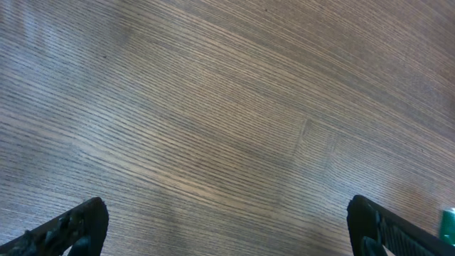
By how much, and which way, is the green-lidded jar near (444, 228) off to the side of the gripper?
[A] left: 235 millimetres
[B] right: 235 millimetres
[B] right: 235 millimetres
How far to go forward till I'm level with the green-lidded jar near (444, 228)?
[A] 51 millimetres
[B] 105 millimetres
[B] 105 millimetres
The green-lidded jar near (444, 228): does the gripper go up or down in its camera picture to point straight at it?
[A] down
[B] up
[A] down
